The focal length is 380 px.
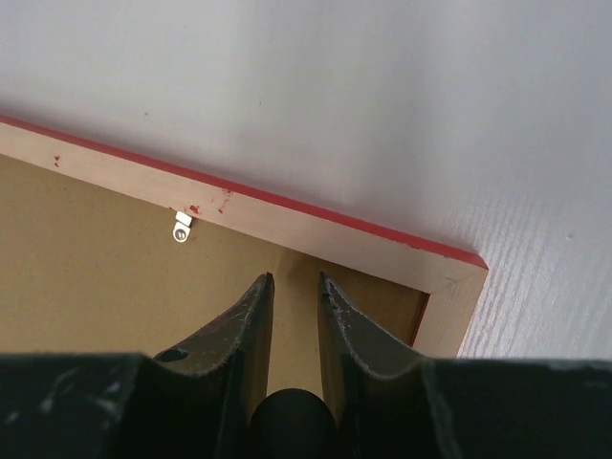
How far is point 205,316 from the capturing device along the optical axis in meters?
0.178

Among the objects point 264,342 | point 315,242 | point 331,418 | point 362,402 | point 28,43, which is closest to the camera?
point 362,402

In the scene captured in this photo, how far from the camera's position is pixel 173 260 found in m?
0.177

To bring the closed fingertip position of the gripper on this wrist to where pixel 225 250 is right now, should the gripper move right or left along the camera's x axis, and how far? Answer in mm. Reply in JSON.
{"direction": "left", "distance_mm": 32}

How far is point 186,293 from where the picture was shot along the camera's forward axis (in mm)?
179

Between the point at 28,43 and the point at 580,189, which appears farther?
the point at 28,43

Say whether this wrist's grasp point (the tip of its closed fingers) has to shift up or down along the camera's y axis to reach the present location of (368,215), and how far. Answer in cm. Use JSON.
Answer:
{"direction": "up", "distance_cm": 2.7}

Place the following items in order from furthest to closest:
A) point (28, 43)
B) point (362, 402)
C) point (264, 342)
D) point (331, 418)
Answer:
point (28, 43) > point (264, 342) > point (331, 418) > point (362, 402)

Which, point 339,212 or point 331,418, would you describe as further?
point 339,212

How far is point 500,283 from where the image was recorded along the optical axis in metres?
0.144

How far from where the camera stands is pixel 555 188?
133mm

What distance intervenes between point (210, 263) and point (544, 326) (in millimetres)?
140

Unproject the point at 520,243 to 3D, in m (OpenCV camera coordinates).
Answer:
(0.081, 0.004, 0.140)

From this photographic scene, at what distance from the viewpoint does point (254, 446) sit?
0.257ft

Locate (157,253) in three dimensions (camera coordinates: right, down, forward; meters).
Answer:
(-0.071, 0.010, 0.179)

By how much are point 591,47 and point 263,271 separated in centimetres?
14.4

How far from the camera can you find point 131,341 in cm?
19.4

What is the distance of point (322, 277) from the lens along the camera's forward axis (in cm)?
13.8

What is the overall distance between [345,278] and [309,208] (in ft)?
0.105

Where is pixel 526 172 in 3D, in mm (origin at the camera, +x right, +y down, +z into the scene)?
(80, -22, 135)

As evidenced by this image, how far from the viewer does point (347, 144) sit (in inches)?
5.98

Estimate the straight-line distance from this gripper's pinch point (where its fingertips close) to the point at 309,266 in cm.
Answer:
1.1

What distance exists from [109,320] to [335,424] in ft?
0.519

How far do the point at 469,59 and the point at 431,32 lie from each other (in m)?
0.017

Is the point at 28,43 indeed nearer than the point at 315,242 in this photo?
No

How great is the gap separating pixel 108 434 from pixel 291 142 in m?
0.139

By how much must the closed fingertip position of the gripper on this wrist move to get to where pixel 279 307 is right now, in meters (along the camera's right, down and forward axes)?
(-0.008, 0.012, 0.015)
